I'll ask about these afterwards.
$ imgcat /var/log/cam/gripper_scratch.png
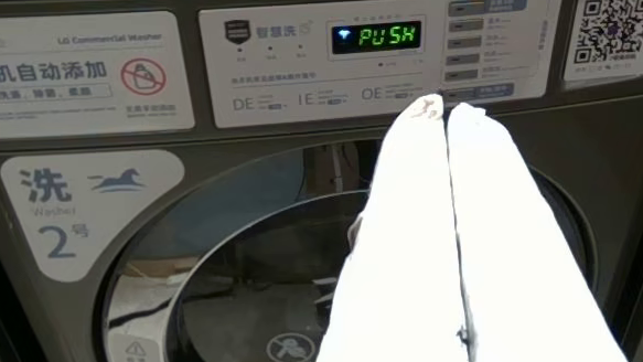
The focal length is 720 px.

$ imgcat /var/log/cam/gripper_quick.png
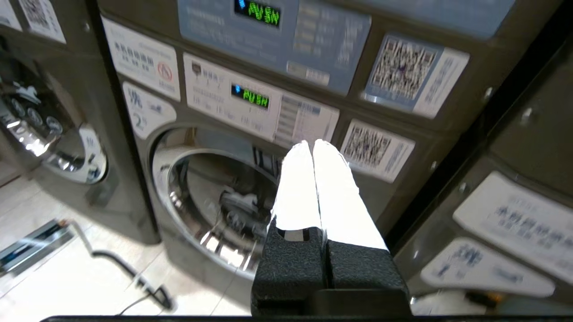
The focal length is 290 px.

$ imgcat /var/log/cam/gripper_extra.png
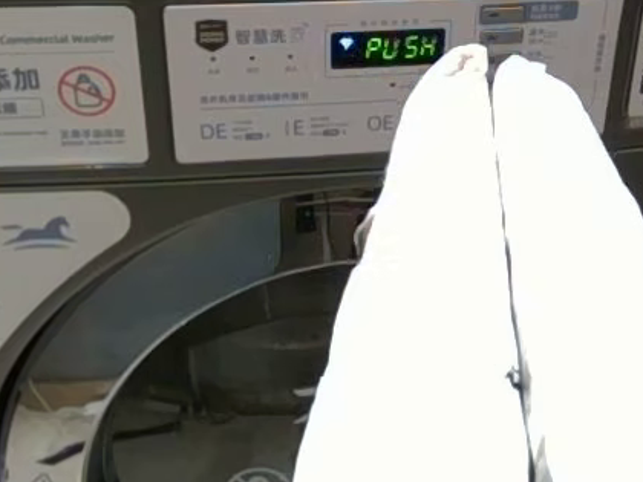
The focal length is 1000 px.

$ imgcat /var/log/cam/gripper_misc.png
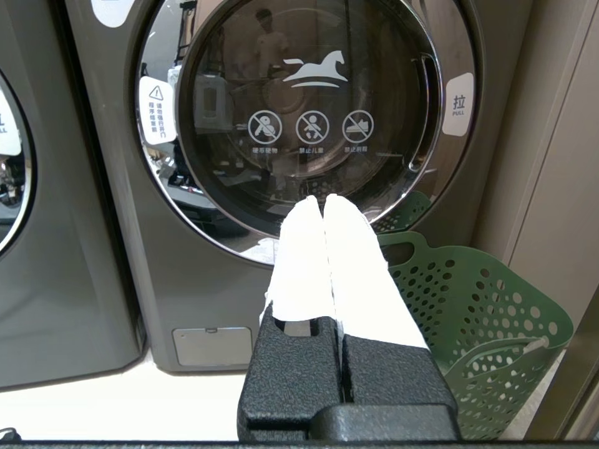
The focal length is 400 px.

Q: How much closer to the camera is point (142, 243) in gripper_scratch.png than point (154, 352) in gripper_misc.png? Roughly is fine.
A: 18 centimeters
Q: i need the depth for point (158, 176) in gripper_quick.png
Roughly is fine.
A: approximately 79 centimeters
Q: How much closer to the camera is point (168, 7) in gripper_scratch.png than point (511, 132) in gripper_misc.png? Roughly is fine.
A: 21 centimeters
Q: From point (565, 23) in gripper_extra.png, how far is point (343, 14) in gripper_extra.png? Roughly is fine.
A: approximately 14 centimeters
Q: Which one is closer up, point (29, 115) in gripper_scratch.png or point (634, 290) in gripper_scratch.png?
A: point (29, 115) in gripper_scratch.png
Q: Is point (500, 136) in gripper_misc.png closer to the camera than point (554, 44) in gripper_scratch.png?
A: no
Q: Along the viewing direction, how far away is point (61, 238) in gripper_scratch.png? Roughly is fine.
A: approximately 66 centimeters
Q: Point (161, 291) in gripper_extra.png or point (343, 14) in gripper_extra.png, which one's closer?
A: point (343, 14) in gripper_extra.png
